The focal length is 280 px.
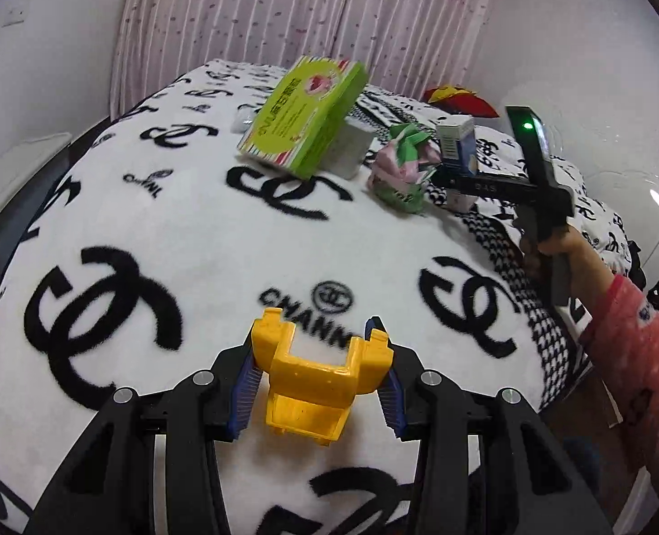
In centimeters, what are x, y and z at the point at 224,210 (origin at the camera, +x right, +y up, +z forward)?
(-8.2, 4.5, 20.6)

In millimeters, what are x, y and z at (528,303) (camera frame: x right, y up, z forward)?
(215, -40, 243)

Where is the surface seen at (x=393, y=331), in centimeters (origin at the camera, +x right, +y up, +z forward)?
(4.0, -4.0, 17.0)

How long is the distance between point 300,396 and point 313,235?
0.137 meters

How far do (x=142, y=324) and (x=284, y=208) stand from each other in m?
0.144

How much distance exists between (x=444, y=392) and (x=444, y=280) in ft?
0.529

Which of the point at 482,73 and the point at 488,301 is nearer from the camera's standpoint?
the point at 488,301

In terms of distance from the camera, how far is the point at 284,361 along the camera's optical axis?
0.283 feet

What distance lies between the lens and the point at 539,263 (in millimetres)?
241

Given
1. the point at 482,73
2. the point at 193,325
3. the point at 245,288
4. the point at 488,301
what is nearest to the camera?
the point at 193,325

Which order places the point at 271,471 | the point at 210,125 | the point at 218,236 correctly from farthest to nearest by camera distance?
the point at 210,125 > the point at 218,236 > the point at 271,471

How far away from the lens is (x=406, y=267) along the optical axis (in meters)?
0.216

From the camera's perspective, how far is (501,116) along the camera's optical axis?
1.713 m

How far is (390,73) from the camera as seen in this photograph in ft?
6.255

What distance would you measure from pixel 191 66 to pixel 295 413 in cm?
235.2

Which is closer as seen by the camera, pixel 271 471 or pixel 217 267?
pixel 271 471

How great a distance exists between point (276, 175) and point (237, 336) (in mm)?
180

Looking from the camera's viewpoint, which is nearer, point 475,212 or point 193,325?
point 193,325

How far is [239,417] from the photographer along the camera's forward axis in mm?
71

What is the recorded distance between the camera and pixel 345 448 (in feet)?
0.400

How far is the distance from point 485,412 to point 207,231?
0.192 metres

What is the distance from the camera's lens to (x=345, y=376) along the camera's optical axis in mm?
86

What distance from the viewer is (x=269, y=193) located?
0.238 m
